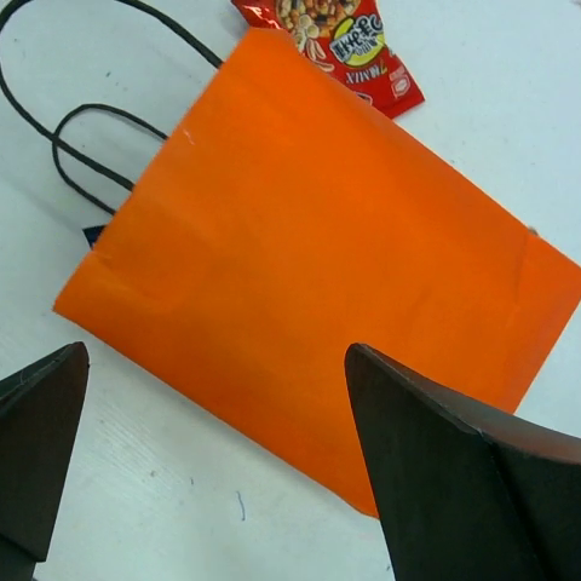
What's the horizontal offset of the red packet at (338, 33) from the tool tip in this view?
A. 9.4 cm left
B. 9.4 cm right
B.
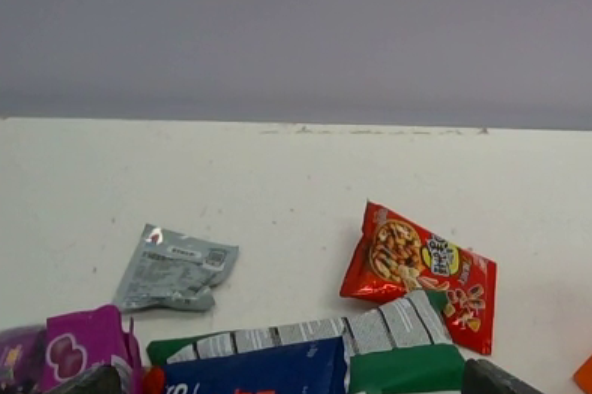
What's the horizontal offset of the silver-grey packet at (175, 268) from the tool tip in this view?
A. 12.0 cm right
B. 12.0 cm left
B.
